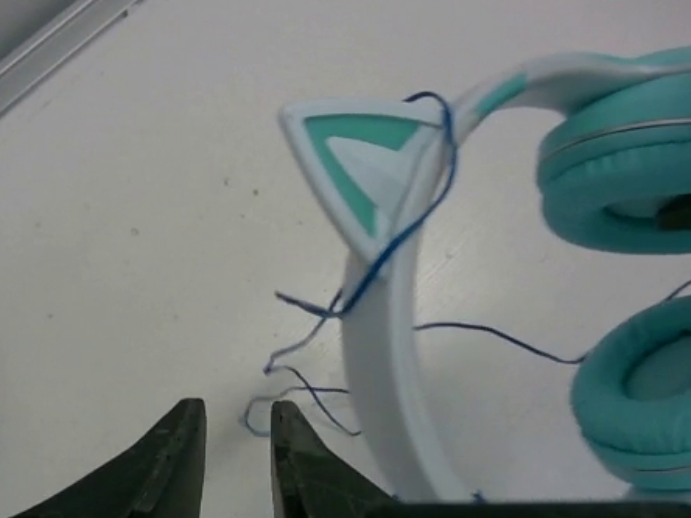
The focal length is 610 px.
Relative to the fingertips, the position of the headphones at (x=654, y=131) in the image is higher.
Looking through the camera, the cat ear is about 6.6 inches away.
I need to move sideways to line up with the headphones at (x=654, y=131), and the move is 5.0 inches right.
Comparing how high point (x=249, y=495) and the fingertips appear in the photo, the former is lower.
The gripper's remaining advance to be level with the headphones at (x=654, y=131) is 3.4 inches.
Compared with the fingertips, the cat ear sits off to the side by 1.3 inches right.
